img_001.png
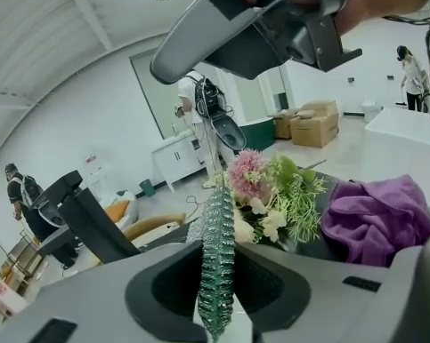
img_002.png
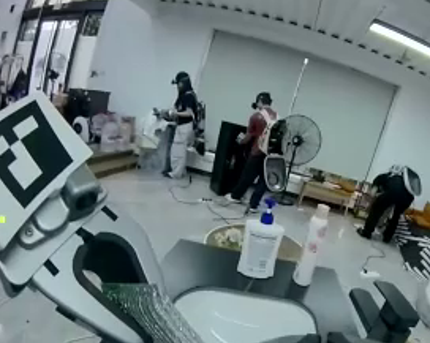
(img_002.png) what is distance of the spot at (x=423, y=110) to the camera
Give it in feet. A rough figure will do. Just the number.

10

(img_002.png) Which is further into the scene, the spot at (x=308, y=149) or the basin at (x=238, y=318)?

spot at (x=308, y=149)

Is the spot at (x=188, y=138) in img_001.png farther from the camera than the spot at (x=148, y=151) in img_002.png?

No

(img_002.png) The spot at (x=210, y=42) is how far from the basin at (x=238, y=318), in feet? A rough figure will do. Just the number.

15

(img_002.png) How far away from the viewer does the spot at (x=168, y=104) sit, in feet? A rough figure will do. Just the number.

15

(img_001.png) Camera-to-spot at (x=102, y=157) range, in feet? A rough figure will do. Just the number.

6

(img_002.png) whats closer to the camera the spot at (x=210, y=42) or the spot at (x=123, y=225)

spot at (x=123, y=225)

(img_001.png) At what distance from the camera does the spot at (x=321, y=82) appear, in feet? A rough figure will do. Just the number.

8

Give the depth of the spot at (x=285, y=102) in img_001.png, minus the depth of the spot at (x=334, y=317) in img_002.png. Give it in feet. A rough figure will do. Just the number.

9

